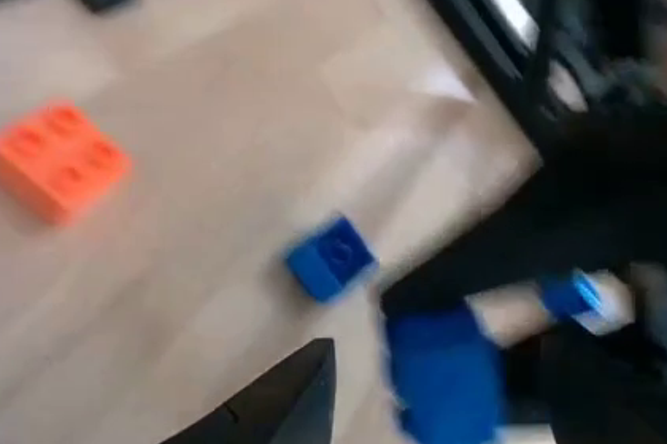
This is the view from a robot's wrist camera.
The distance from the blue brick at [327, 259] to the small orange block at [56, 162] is 11.1 cm.
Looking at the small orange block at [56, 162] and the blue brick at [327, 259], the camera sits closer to the small orange block.
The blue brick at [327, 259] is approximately 3.7 cm in width.
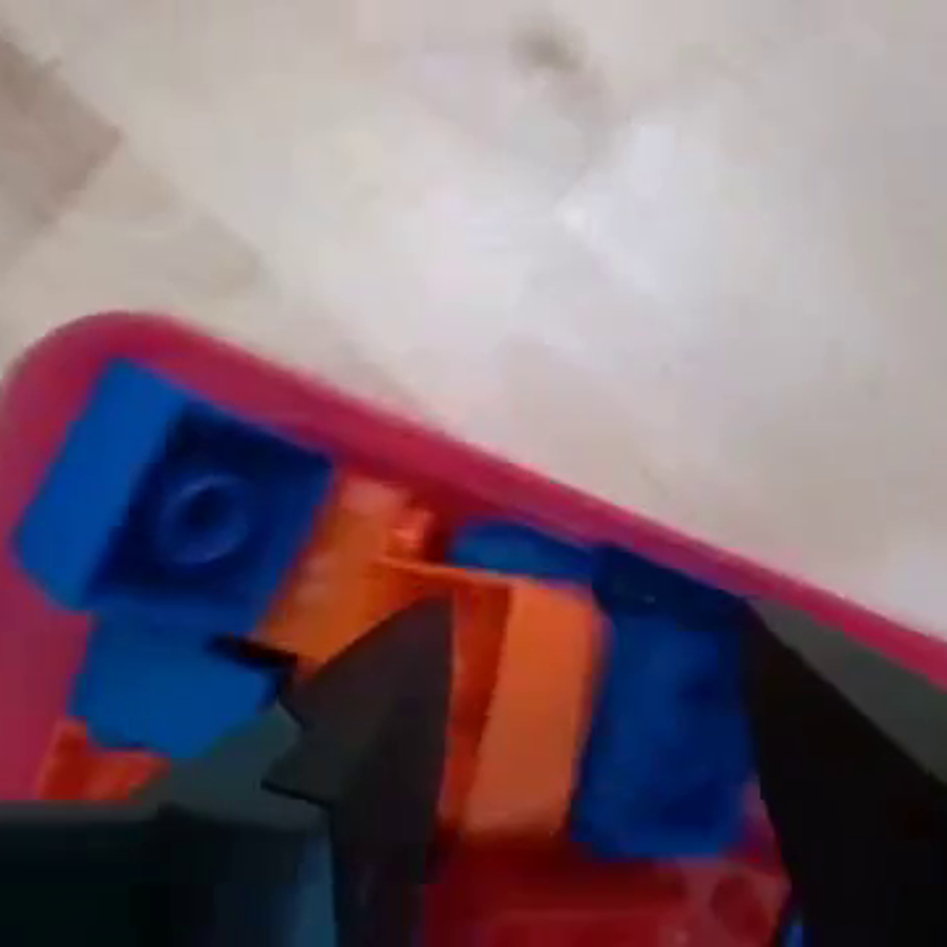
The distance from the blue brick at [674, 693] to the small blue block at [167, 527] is 7.3 cm.
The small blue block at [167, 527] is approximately 3.4 cm in width.
